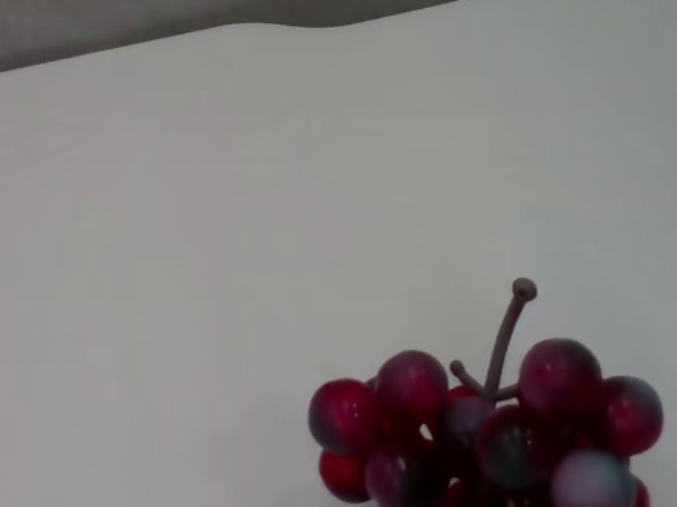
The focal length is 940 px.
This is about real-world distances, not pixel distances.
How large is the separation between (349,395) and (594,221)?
15.7 centimetres

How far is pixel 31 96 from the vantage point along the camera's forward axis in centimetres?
45.5

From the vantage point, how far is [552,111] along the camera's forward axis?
402 millimetres

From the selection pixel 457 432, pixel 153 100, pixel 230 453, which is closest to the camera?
pixel 457 432

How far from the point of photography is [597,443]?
8.35 inches

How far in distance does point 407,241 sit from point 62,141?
6.76 inches

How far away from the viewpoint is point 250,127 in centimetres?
42.1

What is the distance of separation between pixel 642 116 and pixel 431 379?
207 millimetres

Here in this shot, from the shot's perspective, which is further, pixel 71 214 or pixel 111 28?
pixel 111 28

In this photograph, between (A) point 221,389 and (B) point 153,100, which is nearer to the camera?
(A) point 221,389

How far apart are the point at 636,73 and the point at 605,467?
255 millimetres

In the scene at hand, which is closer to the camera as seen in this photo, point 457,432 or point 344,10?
point 457,432

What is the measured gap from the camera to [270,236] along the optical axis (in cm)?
36.9

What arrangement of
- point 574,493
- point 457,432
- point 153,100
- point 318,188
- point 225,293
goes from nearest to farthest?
point 574,493 < point 457,432 < point 225,293 < point 318,188 < point 153,100

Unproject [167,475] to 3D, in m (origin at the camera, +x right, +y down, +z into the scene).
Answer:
(-0.054, 0.070, 0.297)

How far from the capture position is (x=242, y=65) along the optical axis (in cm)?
45.4

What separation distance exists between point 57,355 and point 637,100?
0.256m

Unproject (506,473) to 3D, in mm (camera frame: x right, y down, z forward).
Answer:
(38, 50, 209)

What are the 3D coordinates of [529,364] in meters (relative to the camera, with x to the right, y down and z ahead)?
(0.045, 0.026, 0.217)

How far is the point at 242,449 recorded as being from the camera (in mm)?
300

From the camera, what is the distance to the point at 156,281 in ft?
1.180

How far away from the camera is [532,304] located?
327mm

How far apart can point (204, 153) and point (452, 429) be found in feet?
0.716
